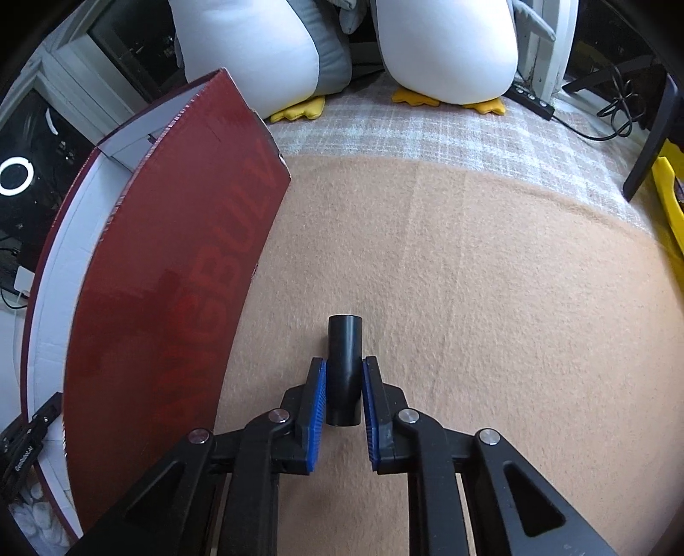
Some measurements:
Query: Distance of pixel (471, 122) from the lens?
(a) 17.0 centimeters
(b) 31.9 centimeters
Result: (a)
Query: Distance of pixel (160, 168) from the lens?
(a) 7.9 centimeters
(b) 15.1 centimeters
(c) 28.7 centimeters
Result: (a)
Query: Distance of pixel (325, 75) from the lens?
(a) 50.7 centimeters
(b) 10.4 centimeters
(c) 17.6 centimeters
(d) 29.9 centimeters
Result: (c)
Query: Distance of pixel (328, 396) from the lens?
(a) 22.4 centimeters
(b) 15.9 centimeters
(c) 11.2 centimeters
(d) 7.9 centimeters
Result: (c)
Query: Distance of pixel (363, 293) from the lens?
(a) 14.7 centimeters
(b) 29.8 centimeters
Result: (a)
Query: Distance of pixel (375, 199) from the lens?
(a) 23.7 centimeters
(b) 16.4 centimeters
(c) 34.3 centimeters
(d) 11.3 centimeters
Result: (b)
